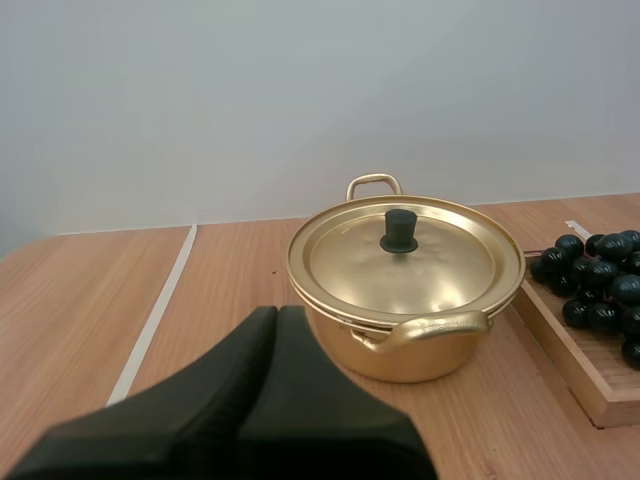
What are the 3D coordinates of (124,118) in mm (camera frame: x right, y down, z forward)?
(-224, -133, 427)

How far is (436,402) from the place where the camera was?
26.1cm

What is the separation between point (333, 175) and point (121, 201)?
0.27 metres

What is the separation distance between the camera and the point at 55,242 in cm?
48.2

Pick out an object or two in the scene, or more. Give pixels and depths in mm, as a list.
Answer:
- black knob [400, 229]: 278 mm

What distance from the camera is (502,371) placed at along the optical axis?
0.28 meters

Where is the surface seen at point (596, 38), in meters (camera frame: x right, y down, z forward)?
(0.289, -0.216, 0.414)

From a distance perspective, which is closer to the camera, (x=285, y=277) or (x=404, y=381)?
(x=404, y=381)

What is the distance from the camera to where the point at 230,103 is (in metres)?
0.43

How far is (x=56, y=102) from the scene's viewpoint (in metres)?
0.41

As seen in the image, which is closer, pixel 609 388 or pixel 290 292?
pixel 609 388

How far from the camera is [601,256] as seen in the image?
0.967ft

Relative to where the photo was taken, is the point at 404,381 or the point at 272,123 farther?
the point at 272,123

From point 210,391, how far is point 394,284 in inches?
7.89

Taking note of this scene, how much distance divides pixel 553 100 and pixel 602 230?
160 millimetres

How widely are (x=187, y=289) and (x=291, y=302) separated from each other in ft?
0.36

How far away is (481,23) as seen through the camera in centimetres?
40.0

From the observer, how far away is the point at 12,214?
47.9 centimetres
